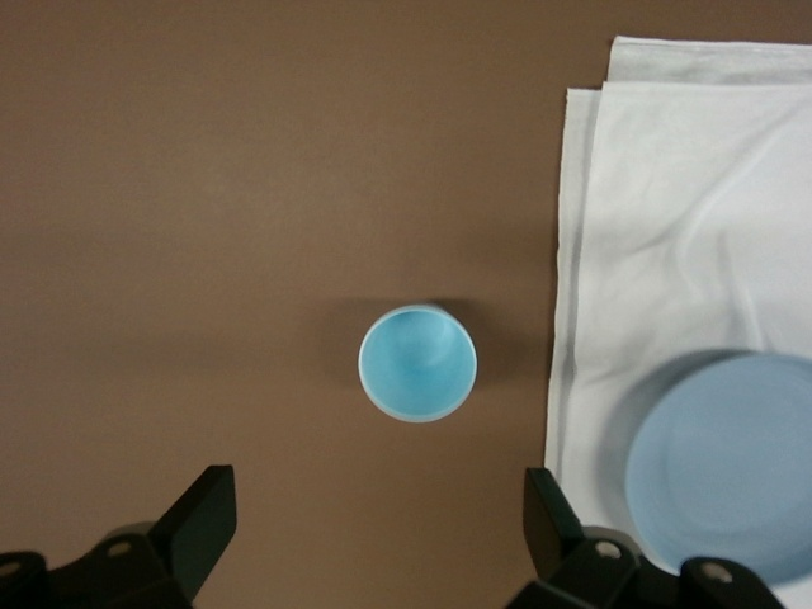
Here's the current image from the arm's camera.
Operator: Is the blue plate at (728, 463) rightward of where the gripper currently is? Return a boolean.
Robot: True
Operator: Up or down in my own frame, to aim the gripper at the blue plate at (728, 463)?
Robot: down
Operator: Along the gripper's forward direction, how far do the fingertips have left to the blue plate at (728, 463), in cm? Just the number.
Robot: 22.4
